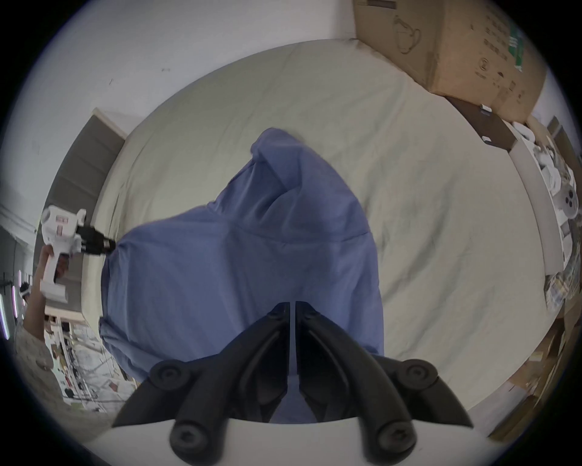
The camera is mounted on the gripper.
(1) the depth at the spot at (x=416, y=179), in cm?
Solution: approximately 17.1 cm
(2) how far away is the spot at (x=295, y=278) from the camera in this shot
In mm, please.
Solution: approximately 177 mm
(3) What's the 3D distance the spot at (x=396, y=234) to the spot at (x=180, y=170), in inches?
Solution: approximately 14.7 in
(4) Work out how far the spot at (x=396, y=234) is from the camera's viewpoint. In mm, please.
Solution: approximately 162 mm
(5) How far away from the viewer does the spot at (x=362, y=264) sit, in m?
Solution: approximately 0.161 m
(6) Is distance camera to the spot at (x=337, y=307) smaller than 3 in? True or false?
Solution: false
